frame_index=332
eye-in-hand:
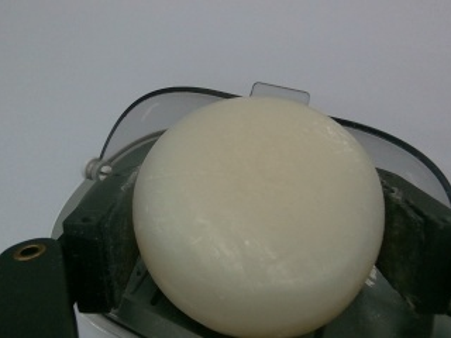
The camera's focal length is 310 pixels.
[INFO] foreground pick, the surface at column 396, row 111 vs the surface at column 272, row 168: The surface at column 272, row 168.
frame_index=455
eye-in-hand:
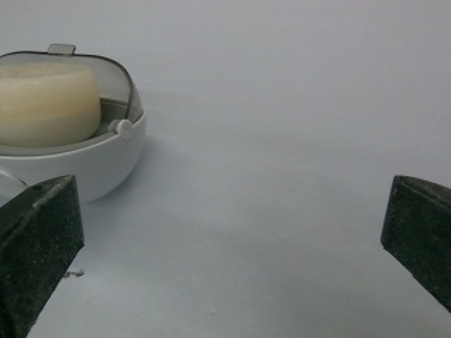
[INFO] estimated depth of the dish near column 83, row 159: 13.1 centimetres.
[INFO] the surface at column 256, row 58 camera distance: 23.4 centimetres.
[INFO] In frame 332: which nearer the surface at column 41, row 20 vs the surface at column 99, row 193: The surface at column 99, row 193.
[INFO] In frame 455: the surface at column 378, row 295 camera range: 12.9 centimetres.
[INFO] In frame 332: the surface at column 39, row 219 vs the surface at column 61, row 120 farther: The surface at column 61, row 120.
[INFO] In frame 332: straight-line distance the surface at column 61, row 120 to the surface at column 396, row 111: 21.0 centimetres.
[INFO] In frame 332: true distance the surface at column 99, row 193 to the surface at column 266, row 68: 15.5 centimetres.
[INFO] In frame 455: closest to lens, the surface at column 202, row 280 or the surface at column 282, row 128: The surface at column 202, row 280.
